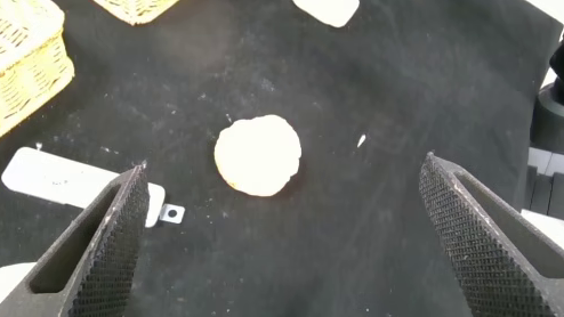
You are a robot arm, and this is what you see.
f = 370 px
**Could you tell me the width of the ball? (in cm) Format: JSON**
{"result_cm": 7.9}

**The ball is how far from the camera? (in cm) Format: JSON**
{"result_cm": 33.3}

